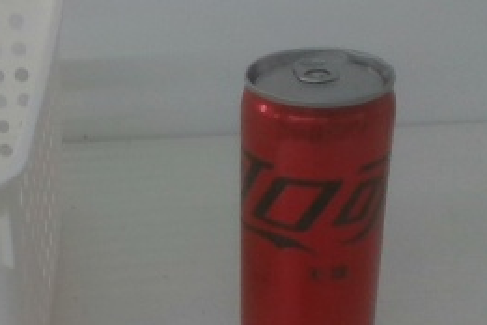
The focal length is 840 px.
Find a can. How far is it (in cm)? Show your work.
Pixel: (312, 230)
Edge pixels: (241, 231), (381, 231)
Apparent span = 381 − 241 = 140 px
Actual span ≈ 5.3 cm
Depth = focal length × actual span ÷ apparent span = 840 × 5.3 ÷ 140 = 31.8 cm
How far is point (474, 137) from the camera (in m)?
0.617
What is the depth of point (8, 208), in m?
0.271
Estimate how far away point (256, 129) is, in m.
0.304
